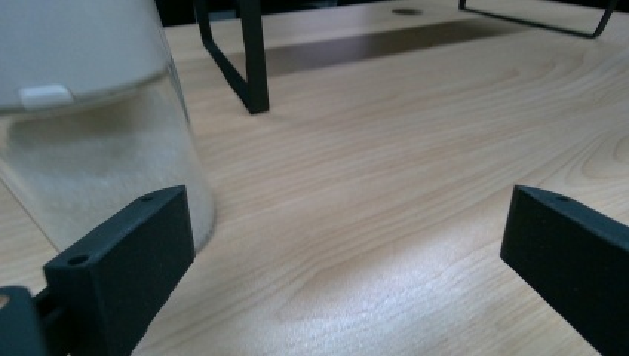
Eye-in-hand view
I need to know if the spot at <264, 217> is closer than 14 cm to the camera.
no

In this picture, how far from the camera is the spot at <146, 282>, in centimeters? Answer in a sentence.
In this image, the depth of the spot at <146, 282> is roughly 7.0 cm.

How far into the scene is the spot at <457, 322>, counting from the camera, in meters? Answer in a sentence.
The z-distance from the camera to the spot at <457, 322> is 0.142 m.

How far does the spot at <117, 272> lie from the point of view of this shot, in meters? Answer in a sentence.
Looking through the camera, the spot at <117, 272> is about 0.062 m away.

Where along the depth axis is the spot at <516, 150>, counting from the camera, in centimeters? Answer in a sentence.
The spot at <516, 150> sits 24.8 cm from the camera.

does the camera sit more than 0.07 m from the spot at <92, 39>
yes

